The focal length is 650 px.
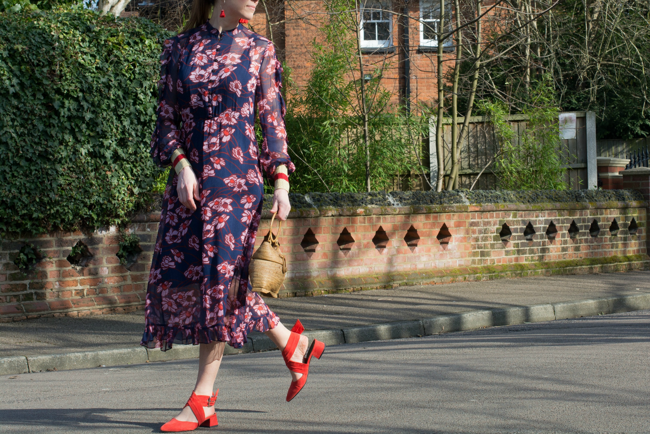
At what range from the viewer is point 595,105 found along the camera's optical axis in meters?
20.0

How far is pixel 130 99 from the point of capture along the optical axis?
7.55 meters

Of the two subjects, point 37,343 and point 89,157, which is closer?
point 37,343

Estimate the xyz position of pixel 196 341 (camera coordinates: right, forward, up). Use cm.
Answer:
(-63, 320, -61)

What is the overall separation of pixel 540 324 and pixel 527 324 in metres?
0.15

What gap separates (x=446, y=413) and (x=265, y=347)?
320 cm

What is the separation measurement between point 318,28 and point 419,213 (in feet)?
14.2

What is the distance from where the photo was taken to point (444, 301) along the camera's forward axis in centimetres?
841

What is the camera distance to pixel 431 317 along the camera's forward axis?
732 centimetres

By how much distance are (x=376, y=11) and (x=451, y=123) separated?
4.98m

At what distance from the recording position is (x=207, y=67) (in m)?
3.24

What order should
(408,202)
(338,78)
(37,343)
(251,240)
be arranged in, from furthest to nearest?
(338,78) → (408,202) → (37,343) → (251,240)

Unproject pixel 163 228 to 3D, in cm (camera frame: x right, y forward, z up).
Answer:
(-82, 330, -6)

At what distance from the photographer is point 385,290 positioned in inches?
373

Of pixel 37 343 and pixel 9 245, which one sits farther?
pixel 9 245

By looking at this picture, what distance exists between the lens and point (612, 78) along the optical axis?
1891 centimetres

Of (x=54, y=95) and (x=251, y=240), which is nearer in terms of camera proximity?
(x=251, y=240)

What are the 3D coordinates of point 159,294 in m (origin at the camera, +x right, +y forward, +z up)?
(-0.83, 3.26, -0.39)

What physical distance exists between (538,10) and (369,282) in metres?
8.88

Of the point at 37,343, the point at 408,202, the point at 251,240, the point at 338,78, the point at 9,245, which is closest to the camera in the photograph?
the point at 251,240

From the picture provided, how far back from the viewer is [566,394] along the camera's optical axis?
3916mm

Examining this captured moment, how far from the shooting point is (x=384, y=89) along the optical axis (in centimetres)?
1237

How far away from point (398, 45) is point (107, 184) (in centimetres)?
981
